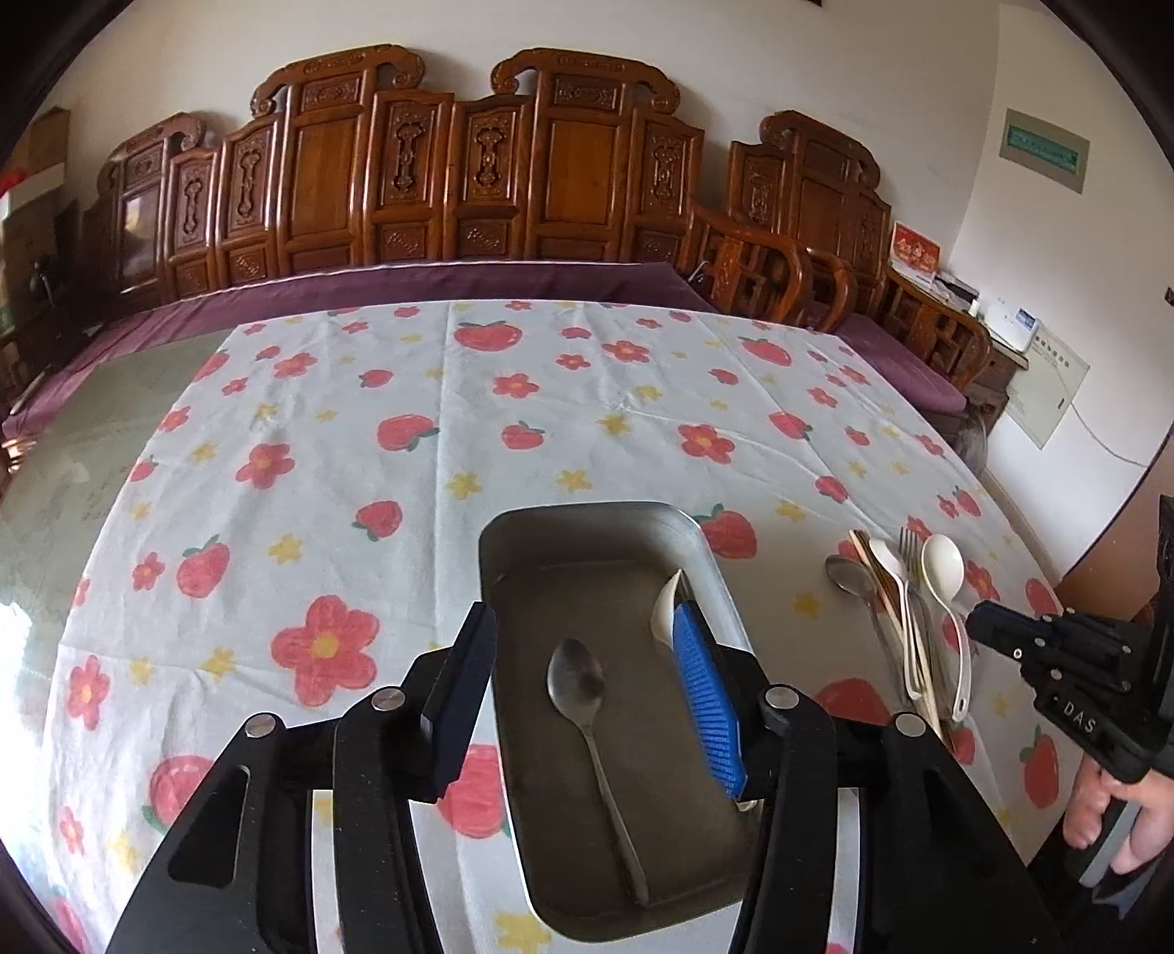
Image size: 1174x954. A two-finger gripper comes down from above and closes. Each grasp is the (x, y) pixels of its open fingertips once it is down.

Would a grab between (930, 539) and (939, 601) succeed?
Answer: No

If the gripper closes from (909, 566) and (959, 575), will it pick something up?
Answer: Yes

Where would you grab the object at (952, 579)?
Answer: [[904, 557], [965, 583]]

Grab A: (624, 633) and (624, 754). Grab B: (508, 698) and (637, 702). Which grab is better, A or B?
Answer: B

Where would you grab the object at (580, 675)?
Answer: [[525, 690], [620, 695]]

